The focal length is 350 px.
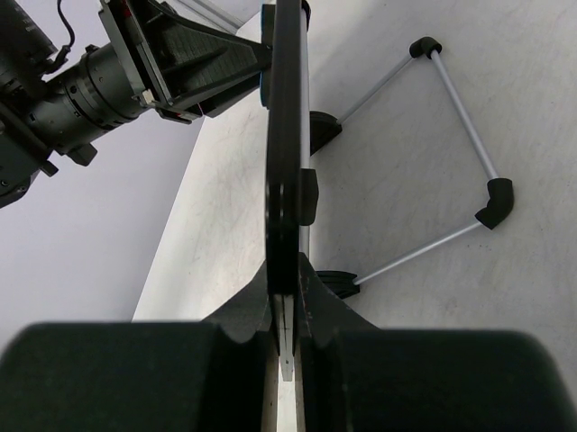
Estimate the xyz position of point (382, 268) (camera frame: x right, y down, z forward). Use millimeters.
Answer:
(59, 30, 224)

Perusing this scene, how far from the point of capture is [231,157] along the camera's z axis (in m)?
0.543

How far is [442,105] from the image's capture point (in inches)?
8.81

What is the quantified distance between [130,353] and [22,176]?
32.9 centimetres

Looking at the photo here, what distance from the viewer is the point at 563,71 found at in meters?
0.169

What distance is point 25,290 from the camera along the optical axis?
67.7 centimetres

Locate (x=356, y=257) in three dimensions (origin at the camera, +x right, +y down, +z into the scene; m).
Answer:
(0.047, 0.026, 0.247)

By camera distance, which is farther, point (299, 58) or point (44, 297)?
point (44, 297)

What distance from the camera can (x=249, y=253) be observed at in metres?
0.392

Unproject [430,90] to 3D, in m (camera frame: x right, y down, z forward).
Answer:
(0.095, -0.088, 0.236)

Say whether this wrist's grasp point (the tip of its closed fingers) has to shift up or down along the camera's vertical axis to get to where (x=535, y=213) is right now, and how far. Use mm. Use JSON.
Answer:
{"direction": "up", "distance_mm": 21}

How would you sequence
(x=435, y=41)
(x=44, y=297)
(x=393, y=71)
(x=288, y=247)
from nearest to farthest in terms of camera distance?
1. (x=288, y=247)
2. (x=435, y=41)
3. (x=393, y=71)
4. (x=44, y=297)

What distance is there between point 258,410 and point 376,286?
0.569 ft

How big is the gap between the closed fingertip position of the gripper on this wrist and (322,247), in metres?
0.138

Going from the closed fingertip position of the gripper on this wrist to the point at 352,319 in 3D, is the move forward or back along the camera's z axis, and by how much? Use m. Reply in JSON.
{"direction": "back", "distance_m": 0.071}

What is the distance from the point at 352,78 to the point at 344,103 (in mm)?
24

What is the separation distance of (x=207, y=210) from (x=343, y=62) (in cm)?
31.5

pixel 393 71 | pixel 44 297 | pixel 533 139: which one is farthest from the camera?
pixel 44 297

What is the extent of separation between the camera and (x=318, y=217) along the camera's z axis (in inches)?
11.78

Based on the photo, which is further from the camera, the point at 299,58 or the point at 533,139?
the point at 533,139

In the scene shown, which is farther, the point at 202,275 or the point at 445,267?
the point at 202,275

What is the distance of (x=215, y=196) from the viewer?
0.547m

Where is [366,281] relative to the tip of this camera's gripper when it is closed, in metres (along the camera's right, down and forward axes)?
(0.053, 0.023, 0.085)

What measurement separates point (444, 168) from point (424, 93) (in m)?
0.066

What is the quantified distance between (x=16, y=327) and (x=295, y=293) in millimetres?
812

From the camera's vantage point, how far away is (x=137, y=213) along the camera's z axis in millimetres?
754

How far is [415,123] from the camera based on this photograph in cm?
23.9
